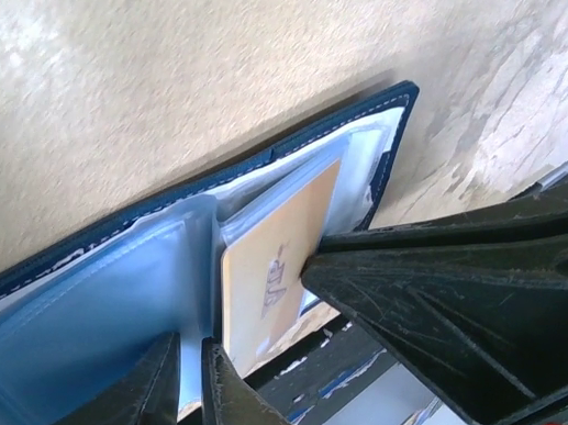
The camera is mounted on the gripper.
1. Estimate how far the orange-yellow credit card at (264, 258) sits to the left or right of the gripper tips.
Right: 2.3 cm
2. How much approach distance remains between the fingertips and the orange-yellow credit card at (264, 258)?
1.6 cm
